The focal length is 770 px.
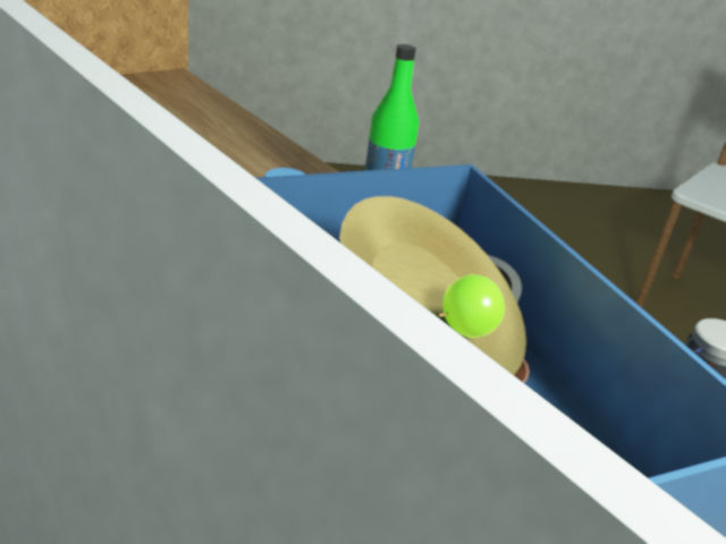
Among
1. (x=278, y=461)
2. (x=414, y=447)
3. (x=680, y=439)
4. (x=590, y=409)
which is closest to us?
(x=414, y=447)

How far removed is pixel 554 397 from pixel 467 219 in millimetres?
316

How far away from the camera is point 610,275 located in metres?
2.825

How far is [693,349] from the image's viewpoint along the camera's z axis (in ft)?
2.864

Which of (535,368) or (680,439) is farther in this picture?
(535,368)

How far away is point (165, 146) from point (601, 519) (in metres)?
0.270

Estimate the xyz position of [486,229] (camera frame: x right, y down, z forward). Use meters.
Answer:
(0.179, -0.062, 1.116)

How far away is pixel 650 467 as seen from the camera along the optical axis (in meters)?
0.858

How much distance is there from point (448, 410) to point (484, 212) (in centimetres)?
88.0

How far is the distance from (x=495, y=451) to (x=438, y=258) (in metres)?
0.715

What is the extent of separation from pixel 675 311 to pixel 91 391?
96.07 inches

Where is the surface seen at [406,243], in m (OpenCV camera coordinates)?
(0.053, -0.035, 0.933)

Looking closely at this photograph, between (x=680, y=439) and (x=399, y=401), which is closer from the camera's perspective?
(x=399, y=401)

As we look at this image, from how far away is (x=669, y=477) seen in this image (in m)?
0.632

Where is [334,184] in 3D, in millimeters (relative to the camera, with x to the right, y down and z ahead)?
(-40, -122, 1060)

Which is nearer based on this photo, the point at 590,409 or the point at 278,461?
the point at 278,461

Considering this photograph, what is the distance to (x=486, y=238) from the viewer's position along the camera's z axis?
3.669ft

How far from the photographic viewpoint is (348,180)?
1.066 metres

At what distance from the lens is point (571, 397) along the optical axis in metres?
0.972

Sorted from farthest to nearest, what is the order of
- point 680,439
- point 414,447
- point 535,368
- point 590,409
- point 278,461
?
point 535,368 → point 590,409 → point 680,439 → point 278,461 → point 414,447

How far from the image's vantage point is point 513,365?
87.3 cm

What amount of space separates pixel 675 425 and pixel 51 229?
64.6cm

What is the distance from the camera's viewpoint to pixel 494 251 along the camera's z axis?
1.103 metres
